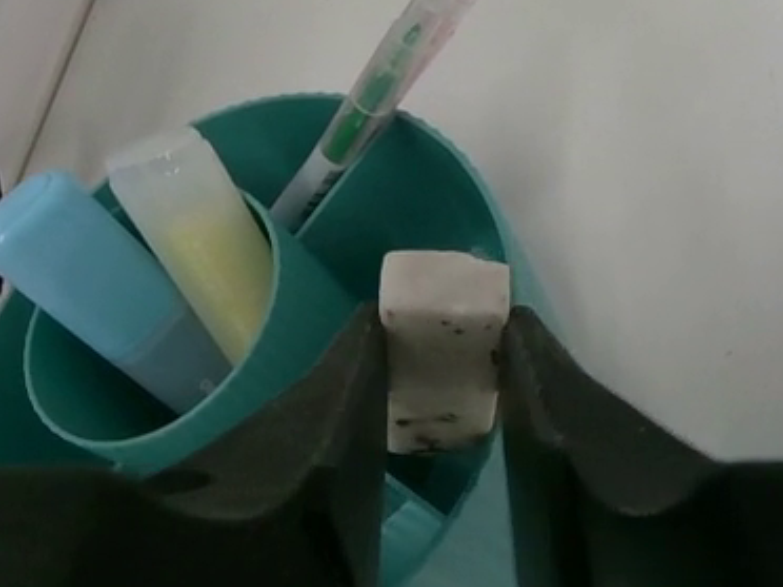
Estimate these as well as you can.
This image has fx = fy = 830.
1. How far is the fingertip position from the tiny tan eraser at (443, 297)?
The distance from the fingertips to the tiny tan eraser at (443, 297) is 1.3 cm.
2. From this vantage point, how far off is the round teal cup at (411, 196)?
Along the camera's viewing axis, the round teal cup at (411, 196) is 21.7 cm out.
